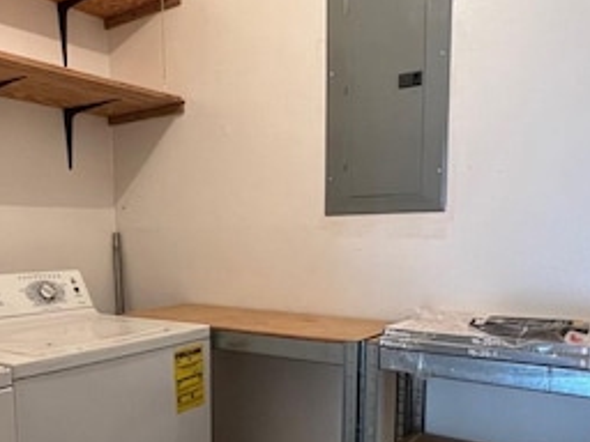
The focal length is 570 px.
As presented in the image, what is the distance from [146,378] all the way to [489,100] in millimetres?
1204

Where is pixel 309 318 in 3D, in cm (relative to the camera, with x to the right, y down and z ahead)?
(3, 34, 187)

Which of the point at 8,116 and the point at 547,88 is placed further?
the point at 8,116

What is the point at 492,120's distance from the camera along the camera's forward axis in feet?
5.67

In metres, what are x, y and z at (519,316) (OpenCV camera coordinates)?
(0.58, 0.27, 1.59)

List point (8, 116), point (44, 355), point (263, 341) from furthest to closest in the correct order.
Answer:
point (8, 116)
point (263, 341)
point (44, 355)

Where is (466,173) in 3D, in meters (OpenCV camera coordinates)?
(0.46, -0.11, 1.75)

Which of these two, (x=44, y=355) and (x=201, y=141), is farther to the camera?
(x=201, y=141)

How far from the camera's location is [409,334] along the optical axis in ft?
4.63

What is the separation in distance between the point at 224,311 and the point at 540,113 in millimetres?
1118

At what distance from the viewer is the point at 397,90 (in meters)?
1.84

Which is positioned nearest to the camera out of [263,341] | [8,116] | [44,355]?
[44,355]

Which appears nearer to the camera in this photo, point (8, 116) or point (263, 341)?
point (263, 341)

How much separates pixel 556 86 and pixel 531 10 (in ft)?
0.70

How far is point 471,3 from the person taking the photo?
1767 mm

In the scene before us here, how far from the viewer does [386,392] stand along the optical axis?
1844 mm

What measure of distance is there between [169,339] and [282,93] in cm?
97

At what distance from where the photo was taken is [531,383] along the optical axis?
1250mm

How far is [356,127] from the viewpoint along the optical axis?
1896 mm

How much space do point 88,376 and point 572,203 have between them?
4.28 ft

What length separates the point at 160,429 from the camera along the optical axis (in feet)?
4.70

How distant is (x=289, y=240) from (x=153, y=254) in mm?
649

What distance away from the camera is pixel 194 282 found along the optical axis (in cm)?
221
